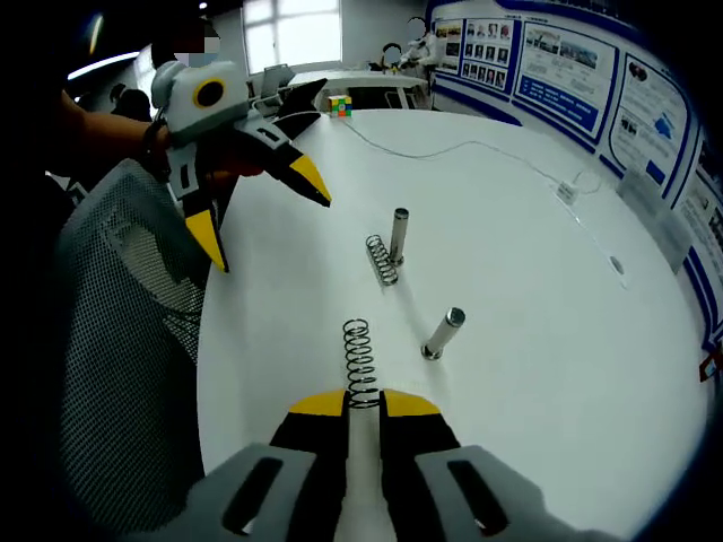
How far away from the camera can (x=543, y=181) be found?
367 millimetres

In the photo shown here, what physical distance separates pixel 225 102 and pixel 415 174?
0.900ft

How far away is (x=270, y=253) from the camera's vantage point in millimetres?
231

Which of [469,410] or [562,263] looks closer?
[469,410]

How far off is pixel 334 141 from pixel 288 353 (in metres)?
0.41

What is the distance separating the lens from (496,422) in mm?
135

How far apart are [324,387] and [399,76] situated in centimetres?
242.1

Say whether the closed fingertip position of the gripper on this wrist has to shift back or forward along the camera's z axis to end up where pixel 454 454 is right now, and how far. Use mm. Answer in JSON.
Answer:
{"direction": "back", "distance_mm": 76}

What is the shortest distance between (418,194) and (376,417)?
0.857 feet

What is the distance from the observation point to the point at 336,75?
1610 millimetres

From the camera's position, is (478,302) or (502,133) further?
(502,133)

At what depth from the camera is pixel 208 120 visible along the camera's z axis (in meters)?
0.13

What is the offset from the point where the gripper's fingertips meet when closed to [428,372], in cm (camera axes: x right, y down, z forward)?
(4.2, 0.7, 3.7)

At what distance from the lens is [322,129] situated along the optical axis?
468 mm

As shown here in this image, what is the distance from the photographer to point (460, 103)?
101.58 inches

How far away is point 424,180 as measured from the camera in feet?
1.04

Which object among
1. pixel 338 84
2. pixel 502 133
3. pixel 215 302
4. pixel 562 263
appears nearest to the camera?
pixel 215 302

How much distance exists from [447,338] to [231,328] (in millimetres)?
173

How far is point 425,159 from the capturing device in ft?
1.19

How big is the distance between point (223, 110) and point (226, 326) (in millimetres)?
190

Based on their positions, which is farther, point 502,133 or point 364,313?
point 502,133

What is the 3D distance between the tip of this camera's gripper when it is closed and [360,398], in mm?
33

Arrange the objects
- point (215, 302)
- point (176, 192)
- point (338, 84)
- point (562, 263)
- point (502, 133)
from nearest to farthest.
point (176, 192) → point (215, 302) → point (562, 263) → point (502, 133) → point (338, 84)

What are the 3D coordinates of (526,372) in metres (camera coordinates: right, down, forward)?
(0.135, 0.079, 0.156)

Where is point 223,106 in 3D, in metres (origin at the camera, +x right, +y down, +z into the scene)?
(-0.119, -0.143, 0.132)

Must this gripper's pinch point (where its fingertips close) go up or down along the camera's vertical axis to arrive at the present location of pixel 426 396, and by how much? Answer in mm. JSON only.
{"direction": "down", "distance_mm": 23}

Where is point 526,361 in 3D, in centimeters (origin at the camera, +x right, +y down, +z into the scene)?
(13.8, 7.2, 16.2)
